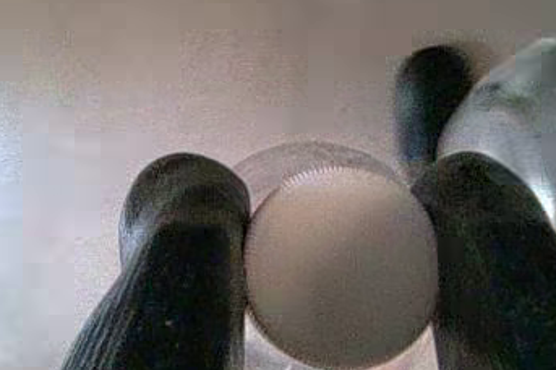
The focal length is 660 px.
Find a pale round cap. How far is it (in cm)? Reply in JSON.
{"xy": [341, 247], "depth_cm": 8.6}
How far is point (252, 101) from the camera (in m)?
0.646
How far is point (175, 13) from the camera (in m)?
0.645
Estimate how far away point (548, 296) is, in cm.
6.6
